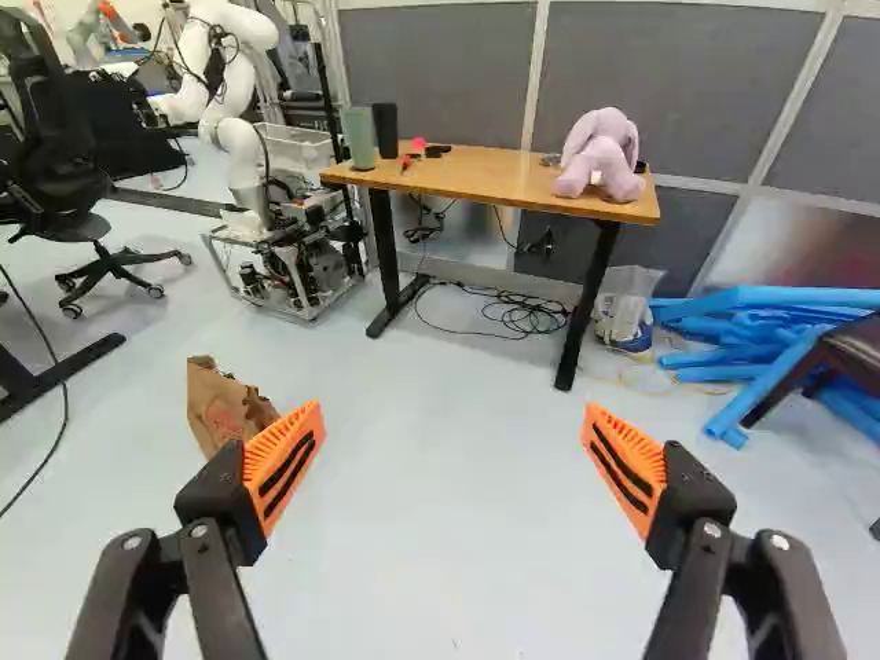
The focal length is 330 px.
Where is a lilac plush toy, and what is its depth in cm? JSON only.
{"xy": [604, 154], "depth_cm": 87.4}
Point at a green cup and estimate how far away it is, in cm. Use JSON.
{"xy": [359, 138], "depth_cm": 103.5}
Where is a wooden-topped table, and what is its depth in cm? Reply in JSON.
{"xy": [481, 178], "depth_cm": 106.2}
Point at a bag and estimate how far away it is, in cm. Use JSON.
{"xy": [217, 402], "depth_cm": 97.0}
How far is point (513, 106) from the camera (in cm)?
129.8
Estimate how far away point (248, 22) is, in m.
1.051
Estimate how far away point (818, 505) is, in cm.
95.2
